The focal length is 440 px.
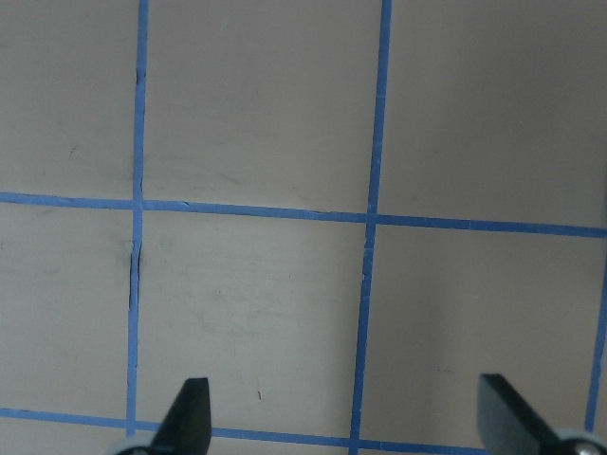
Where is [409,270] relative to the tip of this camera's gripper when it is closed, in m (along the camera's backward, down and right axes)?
(-0.285, -0.014, 0.091)

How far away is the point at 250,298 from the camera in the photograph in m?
0.46

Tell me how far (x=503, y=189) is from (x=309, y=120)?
20.3 centimetres

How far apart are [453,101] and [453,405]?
1.014ft

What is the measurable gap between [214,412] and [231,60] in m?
0.37

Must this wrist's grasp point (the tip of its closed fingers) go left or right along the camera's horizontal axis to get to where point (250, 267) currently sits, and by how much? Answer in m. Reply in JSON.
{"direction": "left", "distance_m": 0.070}

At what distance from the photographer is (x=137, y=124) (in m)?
0.45

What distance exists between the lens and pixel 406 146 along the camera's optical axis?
0.43 metres

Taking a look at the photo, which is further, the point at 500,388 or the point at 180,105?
the point at 180,105

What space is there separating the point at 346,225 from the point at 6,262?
0.36 m

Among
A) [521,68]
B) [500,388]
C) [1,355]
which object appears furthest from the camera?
[1,355]

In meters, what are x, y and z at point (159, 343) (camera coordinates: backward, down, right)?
(-0.463, 0.124, -0.156)

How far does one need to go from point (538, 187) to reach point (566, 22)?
0.523 feet

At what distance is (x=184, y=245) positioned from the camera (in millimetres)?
453

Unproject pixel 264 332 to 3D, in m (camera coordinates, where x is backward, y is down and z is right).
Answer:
(-0.457, 0.110, -0.045)

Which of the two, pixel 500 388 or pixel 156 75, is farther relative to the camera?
pixel 156 75

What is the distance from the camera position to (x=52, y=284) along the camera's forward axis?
46.3 centimetres

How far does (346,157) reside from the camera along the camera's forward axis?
43.9 cm

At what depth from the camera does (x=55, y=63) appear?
44.3 cm

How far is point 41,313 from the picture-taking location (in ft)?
1.53

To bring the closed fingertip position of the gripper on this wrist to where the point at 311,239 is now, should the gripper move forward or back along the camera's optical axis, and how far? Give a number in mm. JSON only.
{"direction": "forward", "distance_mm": 286}

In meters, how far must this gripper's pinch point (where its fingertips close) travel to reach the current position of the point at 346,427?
0.34

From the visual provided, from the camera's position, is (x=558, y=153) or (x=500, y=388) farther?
(x=558, y=153)

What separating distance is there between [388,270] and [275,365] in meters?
0.15

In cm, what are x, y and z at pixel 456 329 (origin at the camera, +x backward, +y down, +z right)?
(-44.8, 10.5, 15.2)

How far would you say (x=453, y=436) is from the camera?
1.501 ft

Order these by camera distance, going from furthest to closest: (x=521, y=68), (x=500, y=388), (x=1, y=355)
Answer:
(x=1, y=355), (x=521, y=68), (x=500, y=388)
